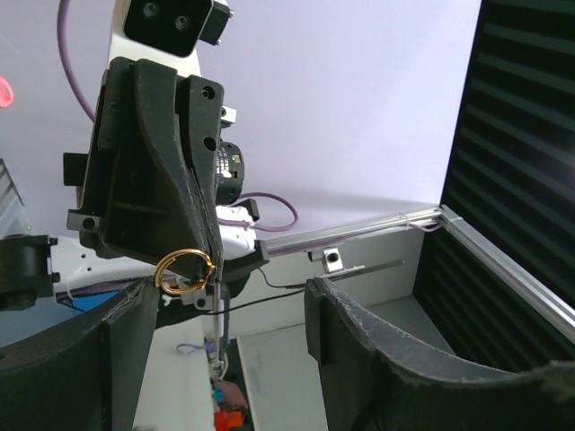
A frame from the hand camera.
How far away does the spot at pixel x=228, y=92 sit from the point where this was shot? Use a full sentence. Looking through the camera, the spot at pixel x=228, y=92 is about 70.7cm away.
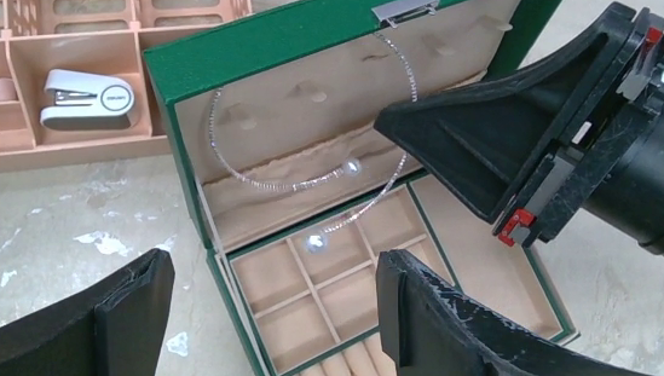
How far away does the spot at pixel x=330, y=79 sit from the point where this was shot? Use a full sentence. Looking through the camera, the spot at pixel x=330, y=79 is about 27.9cm away.
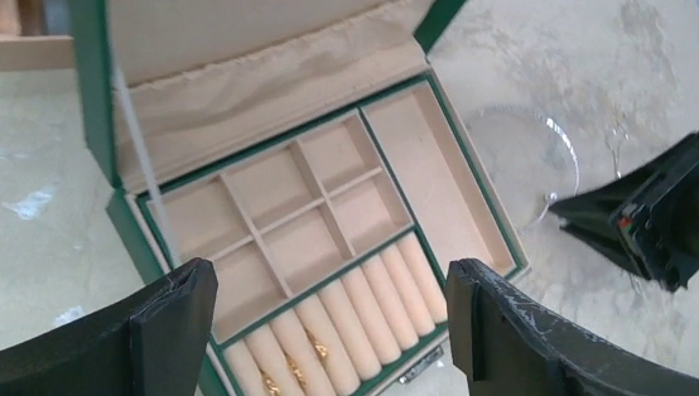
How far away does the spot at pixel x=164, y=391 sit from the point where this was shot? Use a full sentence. Looking through the camera, the spot at pixel x=164, y=391 is about 11.1cm away.
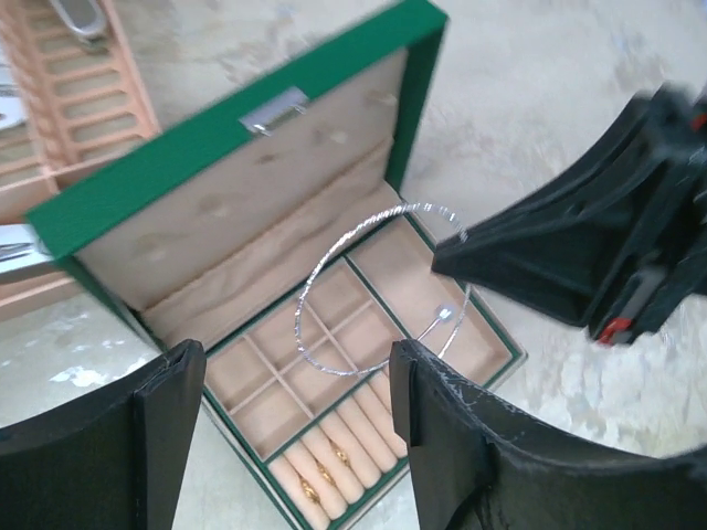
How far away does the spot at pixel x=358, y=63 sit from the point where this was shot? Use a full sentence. Looking through the camera, the spot at pixel x=358, y=63 is about 23.5cm away.
